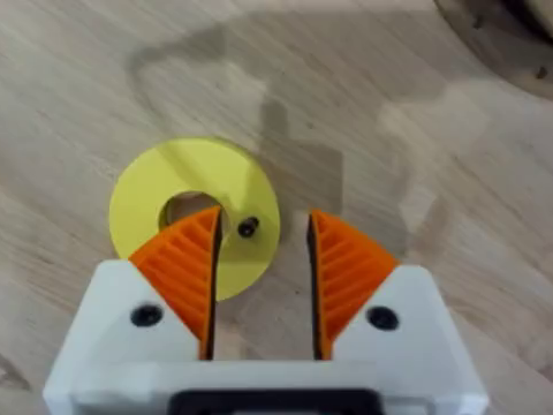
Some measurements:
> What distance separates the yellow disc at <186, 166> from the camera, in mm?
205 mm
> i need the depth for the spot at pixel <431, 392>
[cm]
9.5 cm
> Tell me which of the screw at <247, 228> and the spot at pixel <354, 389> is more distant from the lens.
the screw at <247, 228>
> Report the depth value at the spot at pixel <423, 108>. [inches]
8.5 in
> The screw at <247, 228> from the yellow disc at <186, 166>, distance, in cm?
4.3 cm
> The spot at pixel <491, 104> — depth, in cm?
21.7 cm
